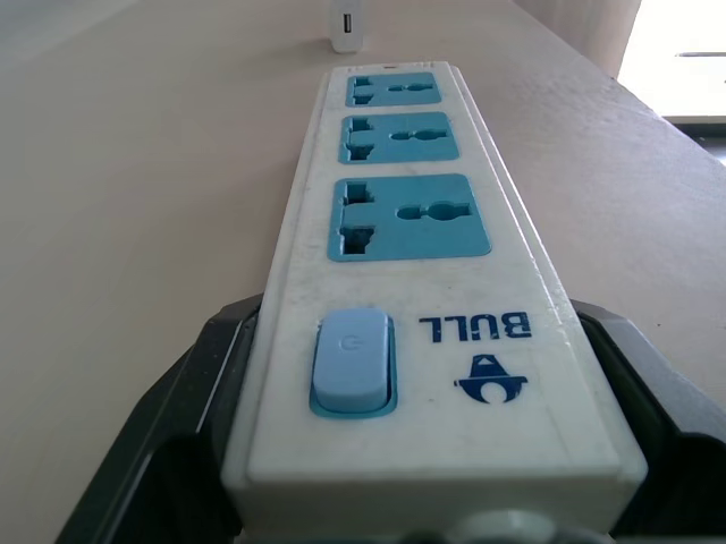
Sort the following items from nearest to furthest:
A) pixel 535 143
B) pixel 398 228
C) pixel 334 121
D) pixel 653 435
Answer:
pixel 653 435
pixel 398 228
pixel 334 121
pixel 535 143

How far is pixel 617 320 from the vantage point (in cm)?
7.8

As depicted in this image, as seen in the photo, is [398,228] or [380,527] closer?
[380,527]

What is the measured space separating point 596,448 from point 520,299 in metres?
0.026

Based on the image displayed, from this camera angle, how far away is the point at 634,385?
6.4 centimetres

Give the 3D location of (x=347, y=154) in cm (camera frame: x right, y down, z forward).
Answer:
(-0.4, -3.2, 12.0)

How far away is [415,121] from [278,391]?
0.318ft

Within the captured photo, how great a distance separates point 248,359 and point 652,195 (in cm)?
17.0

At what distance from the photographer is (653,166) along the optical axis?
0.617ft

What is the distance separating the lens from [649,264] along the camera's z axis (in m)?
0.143

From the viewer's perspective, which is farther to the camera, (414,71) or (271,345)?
(414,71)

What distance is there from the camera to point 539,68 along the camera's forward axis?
27.6 cm

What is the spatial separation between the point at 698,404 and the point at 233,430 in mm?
64

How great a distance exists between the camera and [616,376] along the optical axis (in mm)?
67

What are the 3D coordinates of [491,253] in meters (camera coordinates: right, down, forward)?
(0.024, -0.004, 0.085)

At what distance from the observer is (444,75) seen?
16.6 centimetres

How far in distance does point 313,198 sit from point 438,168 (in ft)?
0.107

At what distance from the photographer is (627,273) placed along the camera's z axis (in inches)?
5.51

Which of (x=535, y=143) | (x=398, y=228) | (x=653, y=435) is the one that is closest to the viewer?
(x=653, y=435)

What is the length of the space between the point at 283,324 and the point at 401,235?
1.23 inches

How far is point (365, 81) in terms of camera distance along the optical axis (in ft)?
0.551

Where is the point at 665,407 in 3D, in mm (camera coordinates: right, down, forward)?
(40, 18, 59)

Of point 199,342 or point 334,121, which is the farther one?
point 334,121
